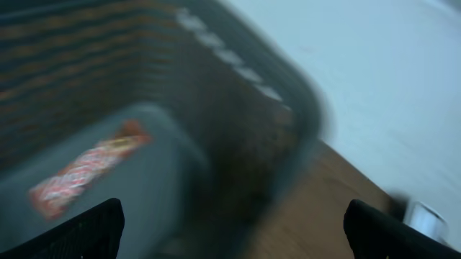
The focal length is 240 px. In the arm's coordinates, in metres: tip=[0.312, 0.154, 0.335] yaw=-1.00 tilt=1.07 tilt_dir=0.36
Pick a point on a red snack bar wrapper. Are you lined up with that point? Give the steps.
Red snack bar wrapper: pixel (60, 189)
Going straight down, the gripper lands: below the picture
Error right in the picture ≈ -0.144 m
Error up in the picture ≈ 0.083 m
Picture right, in the arm's axes = (cos(yaw), sin(yaw)) = (cos(-1.00), sin(-1.00)) = (0.540, -0.841)
Picture up, in the arm's axes = (-sin(yaw), cos(yaw)) = (0.841, 0.540)
Move = error right × picture right + error up × picture up = -0.144 × (0.540, -0.841) + 0.083 × (0.841, 0.540) = (-0.008, 0.166) m
Target = tip + move = (0.312, 0.154) + (-0.008, 0.166) = (0.304, 0.320) m
Length of the move = √((-0.008)² + 0.166²) = 0.166 m
Lined up (within 0.02 m)? 0.166 ≥ 0.02, so no
